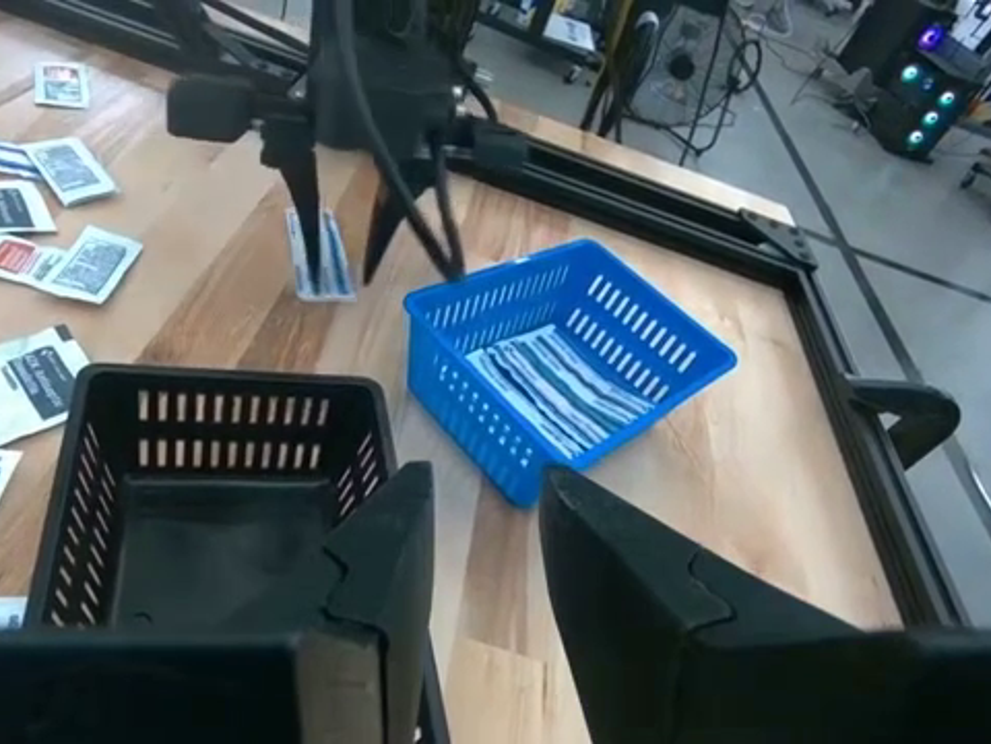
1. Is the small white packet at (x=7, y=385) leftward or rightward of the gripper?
Hmm, left.
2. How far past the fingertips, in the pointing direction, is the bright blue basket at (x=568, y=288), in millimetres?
Around 308 millimetres forward.
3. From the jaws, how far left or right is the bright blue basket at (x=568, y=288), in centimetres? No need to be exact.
Close to 8 centimetres right.
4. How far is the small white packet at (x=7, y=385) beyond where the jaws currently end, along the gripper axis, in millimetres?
Around 172 millimetres forward.
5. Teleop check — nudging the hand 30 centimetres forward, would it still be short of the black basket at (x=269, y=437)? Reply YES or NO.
NO.
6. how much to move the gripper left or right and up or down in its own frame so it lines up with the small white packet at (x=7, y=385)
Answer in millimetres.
You'd move 192 millimetres left and 50 millimetres down.
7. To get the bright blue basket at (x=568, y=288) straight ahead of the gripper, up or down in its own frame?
Move down.
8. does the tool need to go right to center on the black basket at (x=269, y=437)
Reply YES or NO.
NO.
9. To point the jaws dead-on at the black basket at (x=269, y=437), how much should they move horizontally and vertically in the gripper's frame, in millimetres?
It's 75 millimetres left and 66 millimetres down in the gripper's frame.
